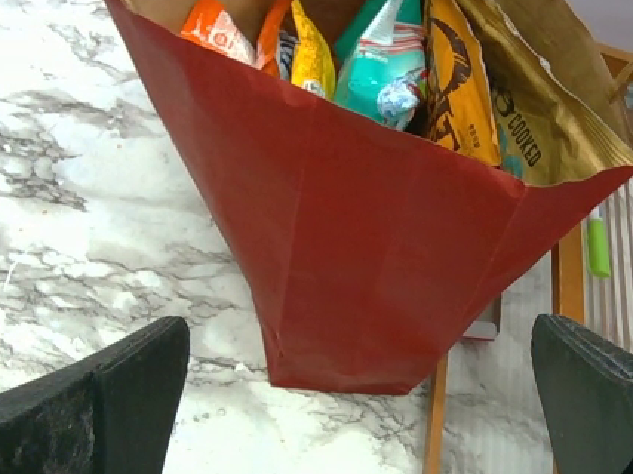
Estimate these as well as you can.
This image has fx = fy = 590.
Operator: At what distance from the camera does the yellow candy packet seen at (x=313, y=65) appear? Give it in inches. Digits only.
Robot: 16
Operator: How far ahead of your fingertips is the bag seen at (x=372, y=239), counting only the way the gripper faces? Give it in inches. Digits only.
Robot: 5
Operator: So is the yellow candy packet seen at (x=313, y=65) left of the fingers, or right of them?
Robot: left
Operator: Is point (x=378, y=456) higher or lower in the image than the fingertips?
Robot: lower
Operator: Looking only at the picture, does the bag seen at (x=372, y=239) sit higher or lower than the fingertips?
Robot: higher
